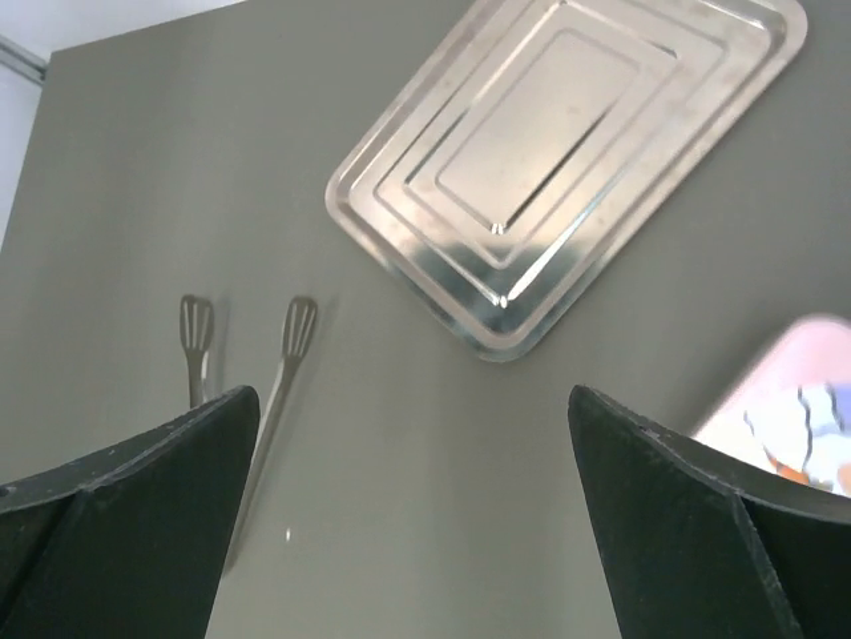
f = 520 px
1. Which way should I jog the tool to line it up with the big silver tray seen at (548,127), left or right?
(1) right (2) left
1
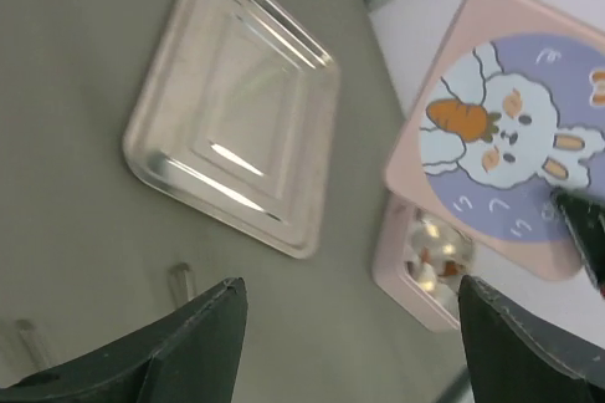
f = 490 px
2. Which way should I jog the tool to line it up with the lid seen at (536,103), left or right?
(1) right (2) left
1
